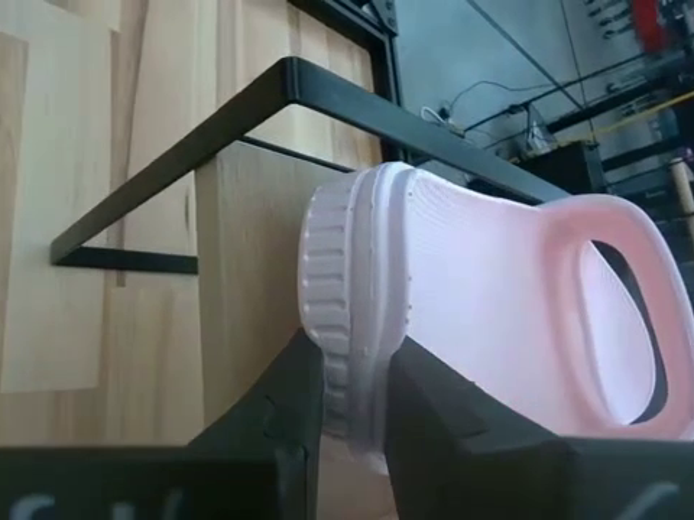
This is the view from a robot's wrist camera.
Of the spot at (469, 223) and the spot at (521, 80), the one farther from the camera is the spot at (521, 80).
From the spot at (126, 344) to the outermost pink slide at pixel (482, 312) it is 17.6cm.
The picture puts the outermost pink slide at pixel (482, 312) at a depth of 13.5cm.
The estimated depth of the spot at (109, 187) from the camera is 23.6cm.
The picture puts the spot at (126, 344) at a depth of 22.5cm.
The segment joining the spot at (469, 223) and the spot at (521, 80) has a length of 329.9cm.
